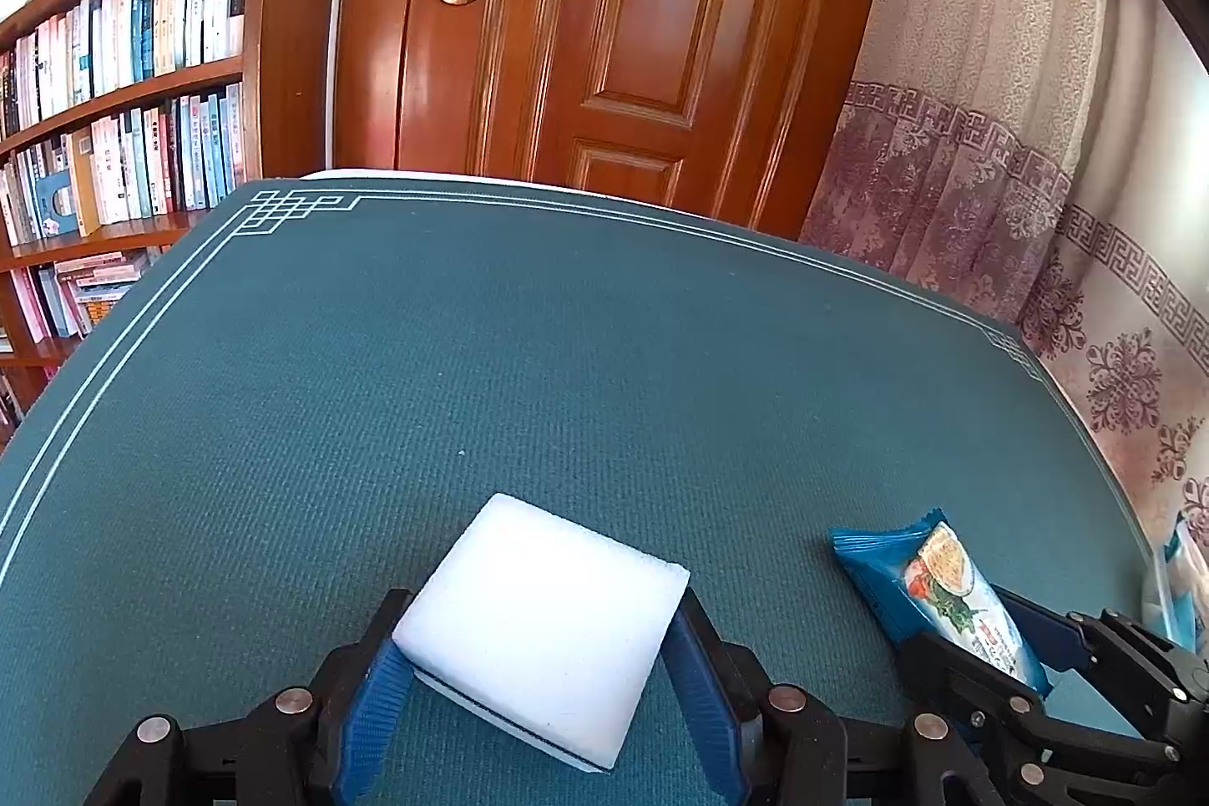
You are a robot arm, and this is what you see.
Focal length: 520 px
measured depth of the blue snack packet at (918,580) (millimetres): 130
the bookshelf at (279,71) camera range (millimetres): 477
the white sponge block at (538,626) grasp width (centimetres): 5
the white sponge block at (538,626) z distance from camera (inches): 4
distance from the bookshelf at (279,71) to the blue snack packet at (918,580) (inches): 32
